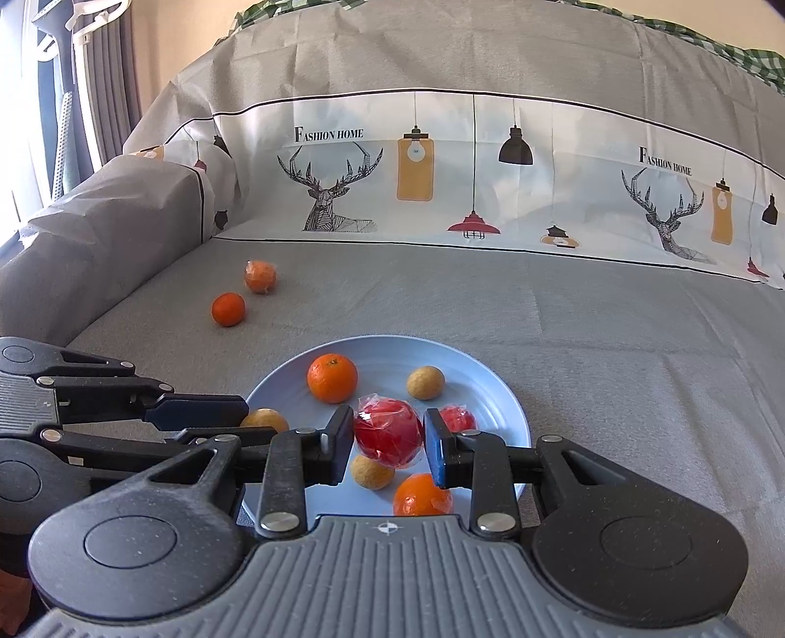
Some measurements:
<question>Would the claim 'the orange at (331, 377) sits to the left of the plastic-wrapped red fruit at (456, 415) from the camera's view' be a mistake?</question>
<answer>No</answer>
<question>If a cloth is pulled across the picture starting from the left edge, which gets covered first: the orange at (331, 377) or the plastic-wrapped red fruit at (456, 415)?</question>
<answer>The orange</answer>
